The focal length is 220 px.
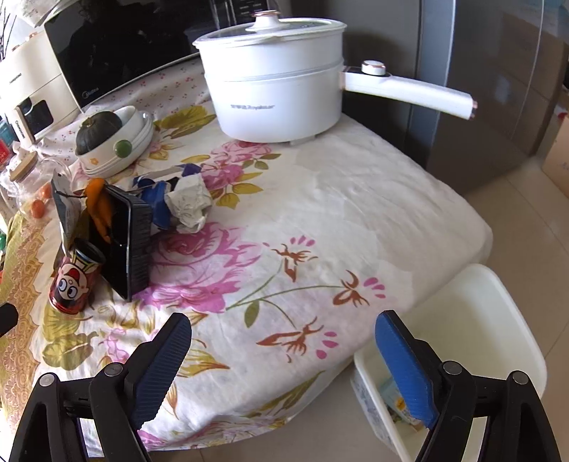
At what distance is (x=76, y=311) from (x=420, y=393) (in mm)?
348

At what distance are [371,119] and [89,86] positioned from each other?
0.64 metres

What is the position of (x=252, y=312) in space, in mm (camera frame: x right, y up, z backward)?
(-30, -66, -230)

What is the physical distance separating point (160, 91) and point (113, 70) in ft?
0.41

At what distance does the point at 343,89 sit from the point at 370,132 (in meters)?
0.09

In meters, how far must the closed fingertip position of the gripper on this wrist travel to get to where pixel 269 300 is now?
0.11

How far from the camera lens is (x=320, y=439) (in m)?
0.39

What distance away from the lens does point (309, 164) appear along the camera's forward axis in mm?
352

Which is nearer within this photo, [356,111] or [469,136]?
[469,136]

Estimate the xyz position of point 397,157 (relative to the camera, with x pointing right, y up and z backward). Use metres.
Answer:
(0.163, 0.119, -0.344)

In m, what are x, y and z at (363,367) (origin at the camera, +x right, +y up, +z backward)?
(0.079, -0.130, -0.235)

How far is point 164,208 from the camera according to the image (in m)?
0.27

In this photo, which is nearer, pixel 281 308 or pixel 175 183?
pixel 281 308

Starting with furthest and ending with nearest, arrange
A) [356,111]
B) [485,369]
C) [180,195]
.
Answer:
[356,111], [485,369], [180,195]

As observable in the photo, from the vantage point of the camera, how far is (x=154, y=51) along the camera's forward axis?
37.7cm

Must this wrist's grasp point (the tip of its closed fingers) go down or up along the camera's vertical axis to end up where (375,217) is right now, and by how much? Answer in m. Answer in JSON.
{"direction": "up", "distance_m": 0.061}

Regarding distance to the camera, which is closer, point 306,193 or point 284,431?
point 306,193

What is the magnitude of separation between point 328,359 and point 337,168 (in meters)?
0.24

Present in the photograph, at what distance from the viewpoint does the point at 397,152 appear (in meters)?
0.35

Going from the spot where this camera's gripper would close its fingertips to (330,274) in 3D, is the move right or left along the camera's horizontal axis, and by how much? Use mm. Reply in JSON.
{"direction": "right", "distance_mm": 41}

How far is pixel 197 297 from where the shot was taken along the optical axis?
24.4cm

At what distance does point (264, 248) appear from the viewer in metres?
0.27

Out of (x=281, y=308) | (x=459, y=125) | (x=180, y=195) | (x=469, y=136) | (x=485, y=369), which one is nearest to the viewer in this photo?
(x=281, y=308)

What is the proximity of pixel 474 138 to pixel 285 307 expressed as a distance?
56.6 centimetres

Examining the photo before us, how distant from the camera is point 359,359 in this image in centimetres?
24.1

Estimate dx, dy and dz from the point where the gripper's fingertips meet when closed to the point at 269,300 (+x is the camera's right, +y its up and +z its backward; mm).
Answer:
(-16, -20, -107)

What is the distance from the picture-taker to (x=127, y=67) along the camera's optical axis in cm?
37.3
